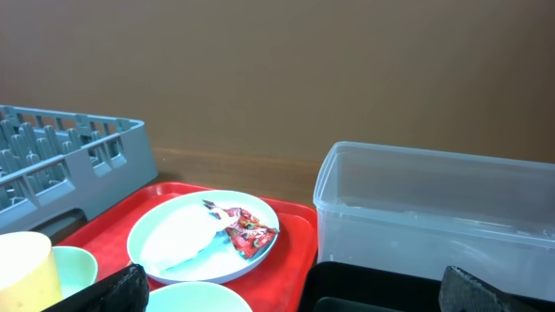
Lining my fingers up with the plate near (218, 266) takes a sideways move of 9 centimeters left.
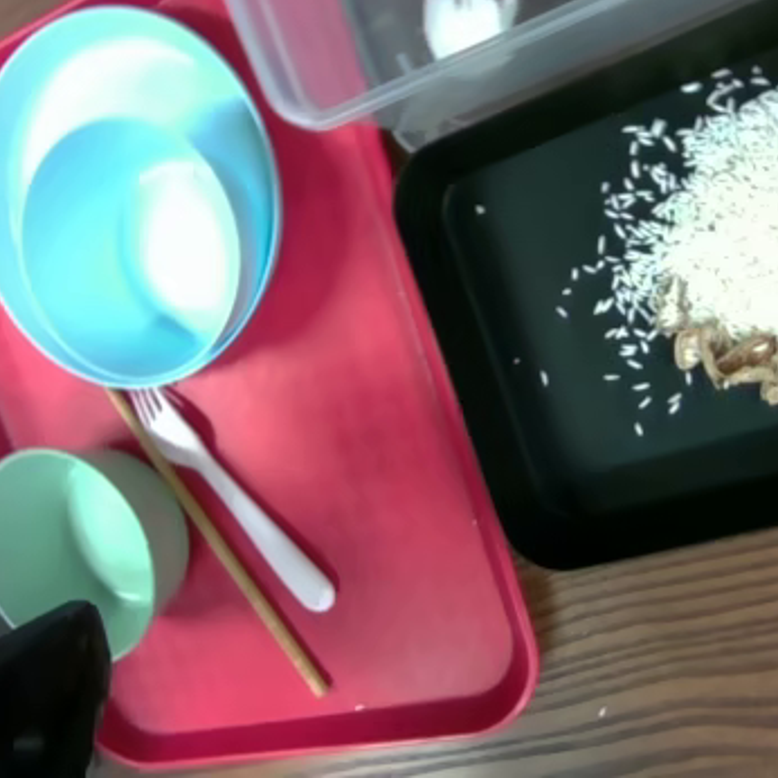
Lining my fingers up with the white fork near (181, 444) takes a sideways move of 15 centimeters left.
